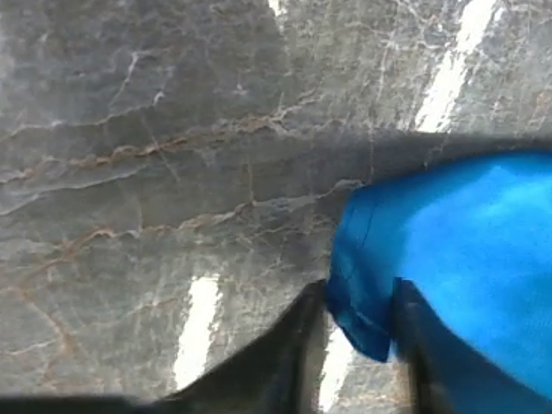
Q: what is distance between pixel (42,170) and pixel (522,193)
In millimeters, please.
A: 110
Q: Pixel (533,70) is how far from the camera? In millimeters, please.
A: 133
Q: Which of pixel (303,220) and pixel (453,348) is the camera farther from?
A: pixel (303,220)
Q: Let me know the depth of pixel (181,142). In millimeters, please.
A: 123
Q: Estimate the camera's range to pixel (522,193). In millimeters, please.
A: 145
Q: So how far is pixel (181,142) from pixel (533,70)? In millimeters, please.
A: 82
